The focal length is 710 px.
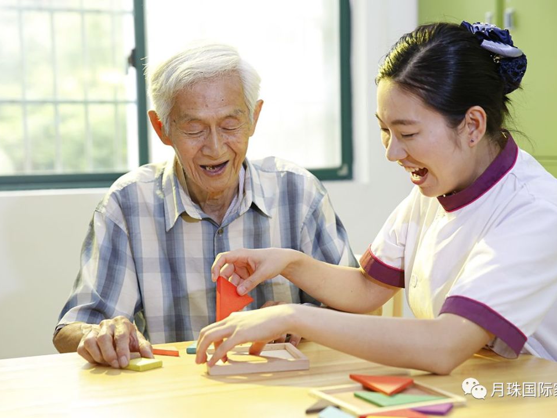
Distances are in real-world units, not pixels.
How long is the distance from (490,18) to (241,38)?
3.79ft

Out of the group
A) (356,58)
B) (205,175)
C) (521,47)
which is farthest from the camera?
(356,58)

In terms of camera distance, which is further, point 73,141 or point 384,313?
point 73,141

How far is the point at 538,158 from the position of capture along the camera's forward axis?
2856 millimetres

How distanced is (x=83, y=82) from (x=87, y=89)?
0.11 ft

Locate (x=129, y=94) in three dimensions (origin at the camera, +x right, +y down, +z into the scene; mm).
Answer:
(-685, -528, 3271)

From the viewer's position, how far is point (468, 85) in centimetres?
143

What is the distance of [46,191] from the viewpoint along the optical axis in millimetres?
3084

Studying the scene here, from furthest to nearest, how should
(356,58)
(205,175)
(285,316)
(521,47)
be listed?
(356,58), (521,47), (205,175), (285,316)

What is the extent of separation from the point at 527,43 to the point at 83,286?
6.67ft

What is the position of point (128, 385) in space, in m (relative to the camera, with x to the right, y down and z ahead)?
(-0.27, 0.31, 1.27)

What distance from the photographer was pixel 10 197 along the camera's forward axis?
2.97 meters

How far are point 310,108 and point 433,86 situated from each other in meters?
2.19

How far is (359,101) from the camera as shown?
3.54 m

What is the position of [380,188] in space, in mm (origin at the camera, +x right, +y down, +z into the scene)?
(510, -103, 3534)

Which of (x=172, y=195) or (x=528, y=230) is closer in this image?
(x=528, y=230)

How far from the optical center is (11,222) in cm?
297

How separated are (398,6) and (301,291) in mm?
2060

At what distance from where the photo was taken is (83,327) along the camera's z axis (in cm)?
167

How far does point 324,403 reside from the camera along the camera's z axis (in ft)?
3.67

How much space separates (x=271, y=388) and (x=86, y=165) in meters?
2.27

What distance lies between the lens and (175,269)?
1959 mm

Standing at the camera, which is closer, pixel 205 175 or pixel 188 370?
pixel 188 370
